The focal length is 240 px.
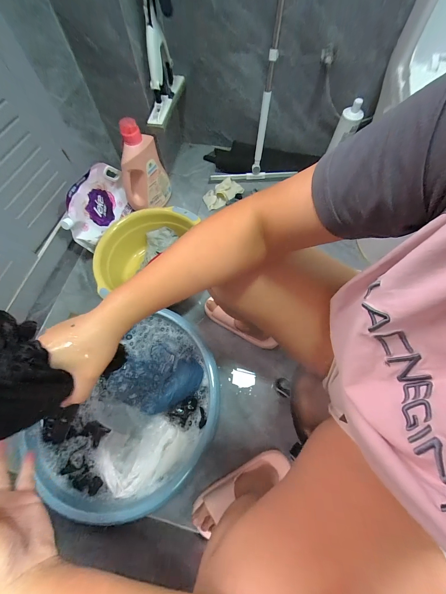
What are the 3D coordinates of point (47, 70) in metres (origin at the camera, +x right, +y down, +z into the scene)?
(-0.612, -0.788, 0.831)

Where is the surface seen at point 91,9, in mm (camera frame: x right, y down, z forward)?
(-385, -835, 693)

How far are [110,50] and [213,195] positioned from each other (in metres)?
0.549

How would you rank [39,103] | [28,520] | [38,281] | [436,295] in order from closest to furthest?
[436,295], [28,520], [39,103], [38,281]

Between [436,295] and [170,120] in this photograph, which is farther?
[170,120]

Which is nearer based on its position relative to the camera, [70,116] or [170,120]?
[70,116]

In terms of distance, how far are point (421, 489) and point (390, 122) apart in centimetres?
28.4

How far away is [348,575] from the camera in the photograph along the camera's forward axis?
0.239 m

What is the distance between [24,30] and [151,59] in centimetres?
38.9

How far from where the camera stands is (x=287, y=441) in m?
0.671

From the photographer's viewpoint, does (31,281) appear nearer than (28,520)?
No

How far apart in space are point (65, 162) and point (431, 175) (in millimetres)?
986

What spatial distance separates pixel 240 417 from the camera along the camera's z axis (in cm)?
69.4

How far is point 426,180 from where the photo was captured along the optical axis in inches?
7.15

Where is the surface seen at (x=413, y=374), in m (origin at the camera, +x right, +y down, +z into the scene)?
(0.186, 0.076, 0.241)

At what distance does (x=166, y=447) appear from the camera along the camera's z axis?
1.805 feet

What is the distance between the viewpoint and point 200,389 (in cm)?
60.1

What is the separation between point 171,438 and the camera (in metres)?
0.559

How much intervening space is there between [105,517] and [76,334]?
1.460 feet

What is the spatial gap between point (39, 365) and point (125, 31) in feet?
3.301

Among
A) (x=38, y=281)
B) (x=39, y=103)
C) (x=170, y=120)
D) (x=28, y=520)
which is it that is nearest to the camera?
(x=28, y=520)

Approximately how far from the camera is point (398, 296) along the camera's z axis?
215 millimetres

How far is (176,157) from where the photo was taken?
3.503ft
